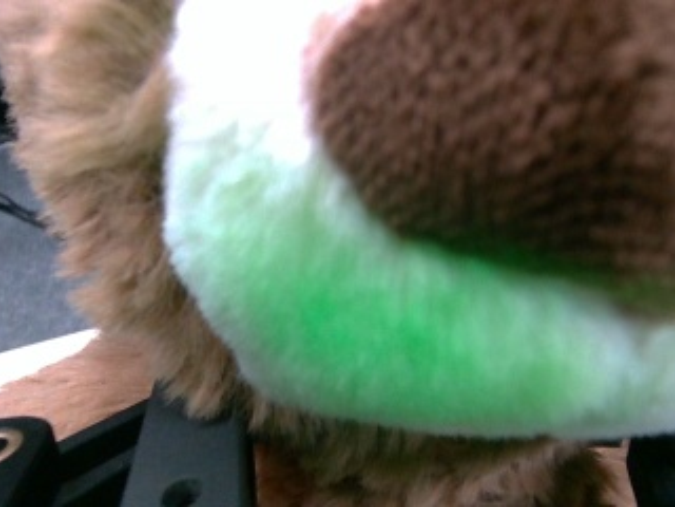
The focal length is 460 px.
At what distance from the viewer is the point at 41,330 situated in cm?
122.2

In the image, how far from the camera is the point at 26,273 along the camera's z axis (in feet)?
4.351

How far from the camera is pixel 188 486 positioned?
6.0cm

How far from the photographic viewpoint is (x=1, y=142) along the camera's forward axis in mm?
1731

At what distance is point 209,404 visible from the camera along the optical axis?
0.070 metres

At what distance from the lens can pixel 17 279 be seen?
1.310 meters
